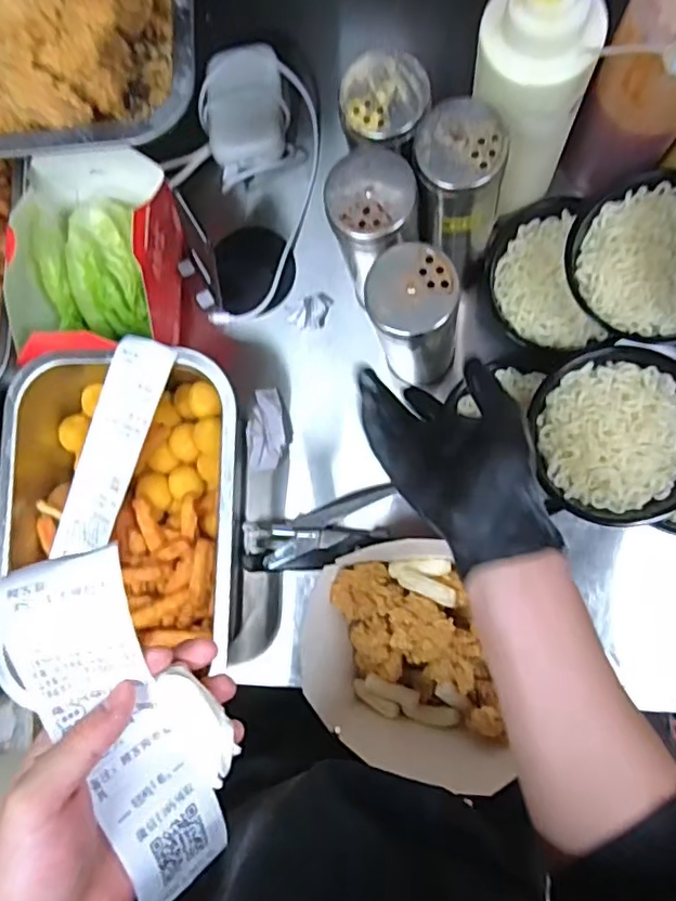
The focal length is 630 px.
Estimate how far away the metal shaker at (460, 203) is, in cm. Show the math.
Opposite edges: (492, 109), (462, 285)
Physical size ≈ 14.1 cm
Size in the image = sqrt((492 - 462)^2 + (285 - 109)^2) = 179 px
Distance = focal length * physical size / size in the image = 630 * 14.1 / 179 = 49.6 cm
